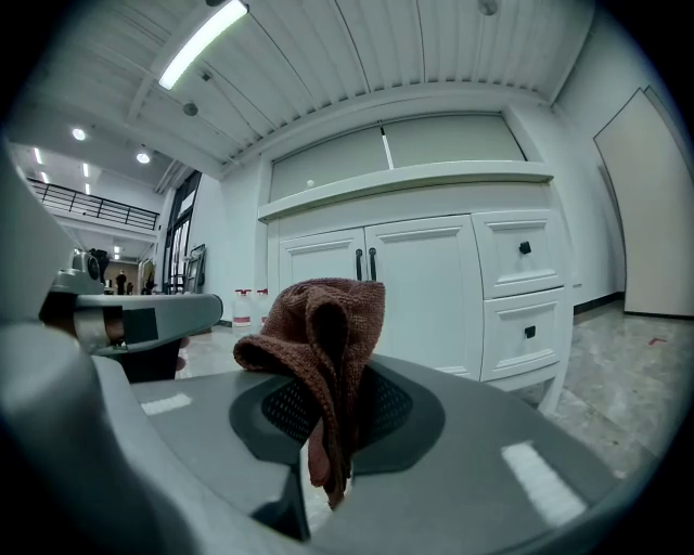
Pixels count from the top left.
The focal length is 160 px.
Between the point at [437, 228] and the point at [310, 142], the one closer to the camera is the point at [437, 228].
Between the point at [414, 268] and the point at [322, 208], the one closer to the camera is the point at [414, 268].
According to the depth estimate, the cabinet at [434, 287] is 38.1 centimeters from the camera.
